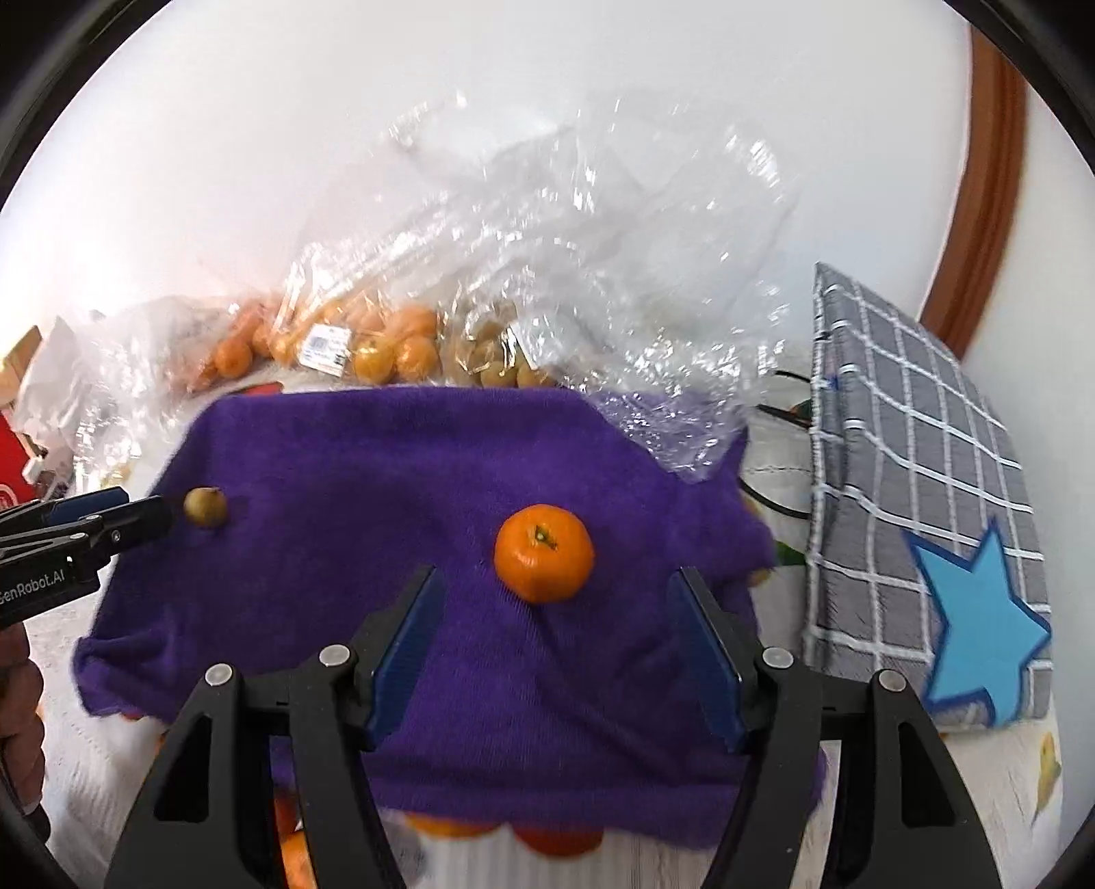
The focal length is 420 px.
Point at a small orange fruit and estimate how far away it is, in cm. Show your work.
Location: (541, 548)
Edge pixels: (494, 554), (593, 554)
Size in pixels = 593 - 494 = 99 px
Physical size ≈ 4.1 cm
Depth = focal length · physical size / size in pixels = 420 · 4.1 / 99 = 17.4 cm
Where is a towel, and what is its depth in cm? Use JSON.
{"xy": [564, 714], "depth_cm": 14.7}
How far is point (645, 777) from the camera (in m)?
0.128
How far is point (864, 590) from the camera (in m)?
0.167
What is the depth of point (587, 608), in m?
0.179
